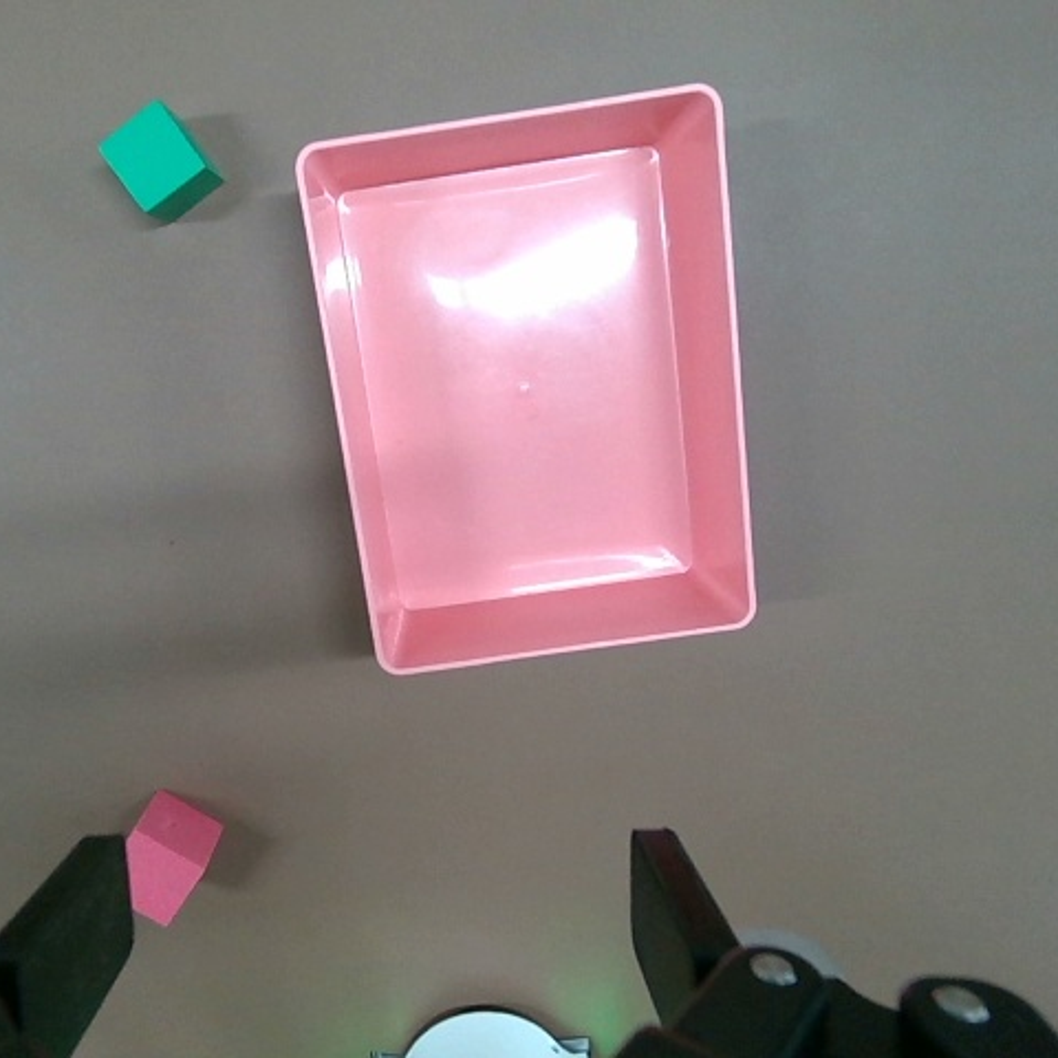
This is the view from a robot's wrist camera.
Is the green cube at (155, 155) too wide relative to a 2 centimeters gripper opening? Write 1 for yes and 0 for no. Answer: 1
Which direction in the image, down or up, should the green cube at (155, 155) be moved toward the pink cube at (175, 838)? Answer: down
In which horizontal direction must the green cube at (155, 155) be translated to be centred in the frame? Answer: right
The camera is staying still. Which way should the pink cube at (175, 838) move so it's centred from side to side in the photo? Answer: right
